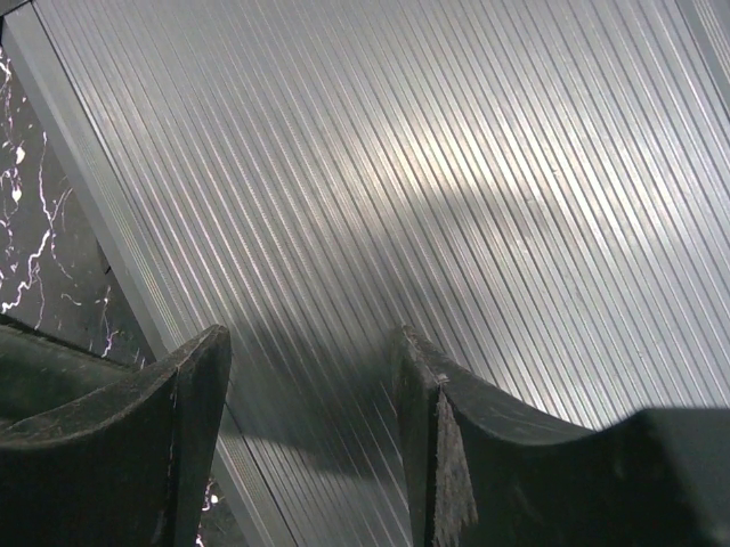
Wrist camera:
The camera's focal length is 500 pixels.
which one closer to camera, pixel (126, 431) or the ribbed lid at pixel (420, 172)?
pixel (126, 431)

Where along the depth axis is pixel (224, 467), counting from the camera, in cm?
16 cm

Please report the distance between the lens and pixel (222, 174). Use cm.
15 cm

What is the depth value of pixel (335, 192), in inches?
6 in

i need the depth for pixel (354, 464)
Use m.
0.16 m

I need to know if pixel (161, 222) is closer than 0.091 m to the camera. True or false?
false

